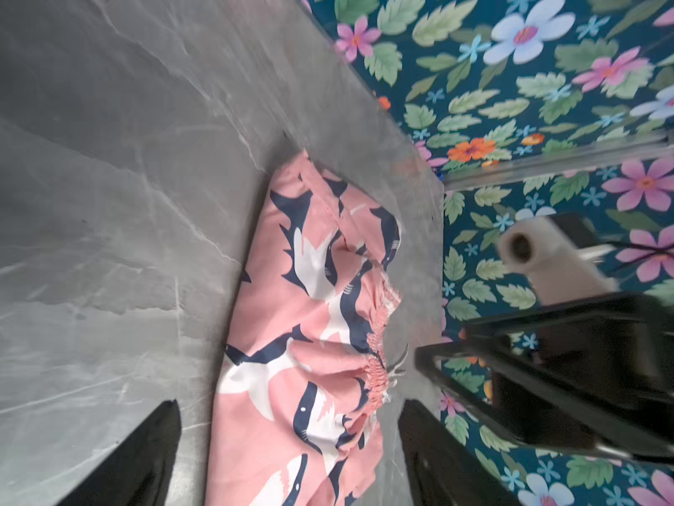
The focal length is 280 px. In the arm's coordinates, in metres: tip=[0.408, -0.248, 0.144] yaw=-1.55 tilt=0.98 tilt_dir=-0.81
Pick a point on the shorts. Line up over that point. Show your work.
Shorts: at (312, 307)
Where the gripper would land: (141, 361)
Offset right in the picture: about 0.129 m
Offset up in the picture: about 0.029 m
Picture right, in the arm's axes = (cos(yaw), sin(yaw)) = (cos(-1.55), sin(-1.55)) = (0.021, -1.000)
Picture up, in the arm's axes = (-sin(yaw), cos(yaw)) = (1.000, 0.021)
Move = offset right * picture right + offset up * picture up = 0.129 * (0.021, -1.000) + 0.029 * (1.000, 0.021) = (0.032, -0.128) m
New position = tip + move = (0.408, -0.248) + (0.032, -0.128) = (0.440, -0.376) m
Length of the move = sqrt(0.032^2 + (-0.128)^2) = 0.132 m
Lined up already (within 0.02 m)? 0.132 >= 0.02, so no
